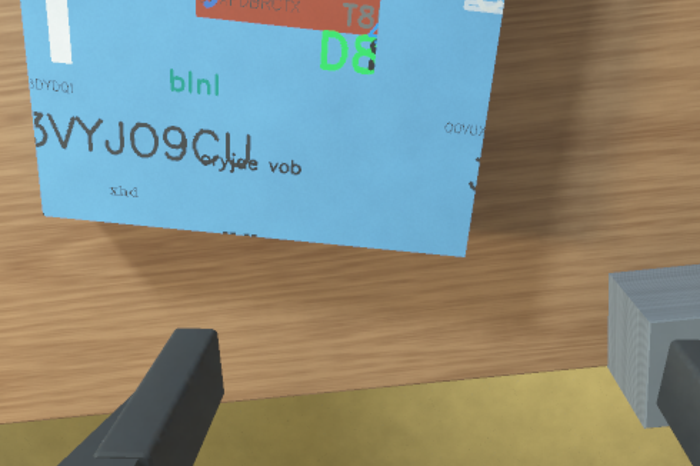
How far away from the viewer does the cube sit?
roughly 22.0 centimeters

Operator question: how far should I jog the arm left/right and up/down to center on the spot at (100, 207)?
left 11.7 centimeters, then up 0.1 centimeters

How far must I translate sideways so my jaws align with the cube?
right 9.2 centimeters

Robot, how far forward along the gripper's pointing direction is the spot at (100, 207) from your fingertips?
roughly 9.7 centimeters

